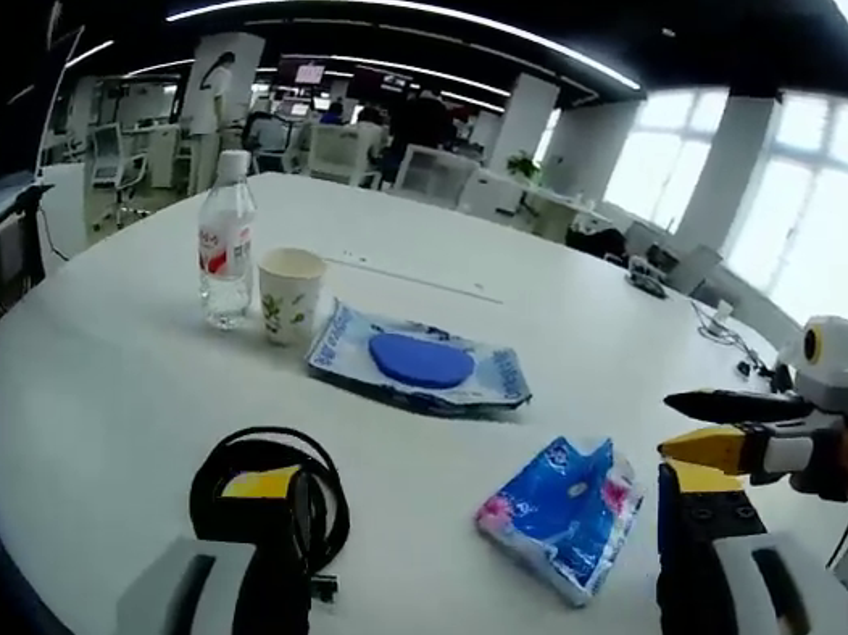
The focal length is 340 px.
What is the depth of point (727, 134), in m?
2.023
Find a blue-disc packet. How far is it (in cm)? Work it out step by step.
Pixel: (418, 368)
Endpoints: (316, 338), (529, 397)
Apparent size = √((529 - 316)² + (397 - 338)²) = 221 px
Real size ≈ 21.1 cm
Depth = focal length · real size / apparent size = 340 · 21.1 / 221 = 32.5 cm
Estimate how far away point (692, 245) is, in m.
2.481
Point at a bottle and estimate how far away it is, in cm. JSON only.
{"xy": [223, 242], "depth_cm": 23.9}
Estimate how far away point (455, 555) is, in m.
0.188
